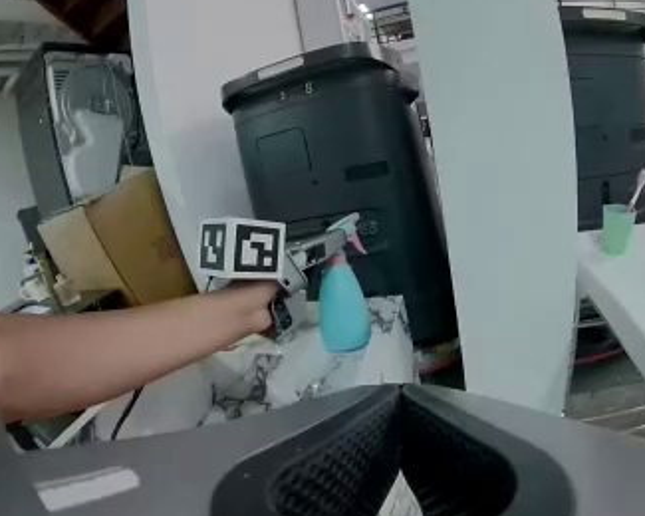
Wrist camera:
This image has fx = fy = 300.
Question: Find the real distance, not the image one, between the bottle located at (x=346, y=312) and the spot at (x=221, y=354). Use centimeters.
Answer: About 32.0 cm

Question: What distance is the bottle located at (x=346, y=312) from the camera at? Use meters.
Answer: About 0.452 m

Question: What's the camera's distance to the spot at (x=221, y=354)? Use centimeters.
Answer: About 62.1 cm

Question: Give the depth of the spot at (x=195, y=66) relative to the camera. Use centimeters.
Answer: About 94.0 cm

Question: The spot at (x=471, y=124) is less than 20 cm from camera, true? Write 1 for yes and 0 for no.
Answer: 0

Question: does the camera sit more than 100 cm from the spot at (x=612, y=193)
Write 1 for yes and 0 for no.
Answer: 0

